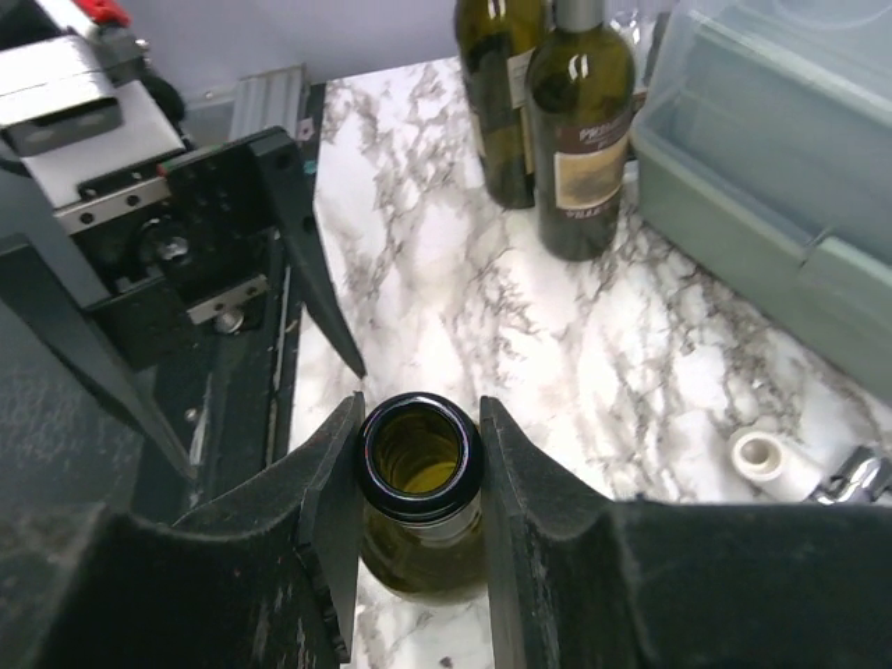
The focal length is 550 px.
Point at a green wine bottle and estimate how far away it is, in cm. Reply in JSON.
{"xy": [580, 80], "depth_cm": 34.3}
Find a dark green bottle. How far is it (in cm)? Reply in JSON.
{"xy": [420, 442], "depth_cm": 14.3}
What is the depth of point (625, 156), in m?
0.408
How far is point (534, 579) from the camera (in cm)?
6.5
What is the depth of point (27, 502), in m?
0.517
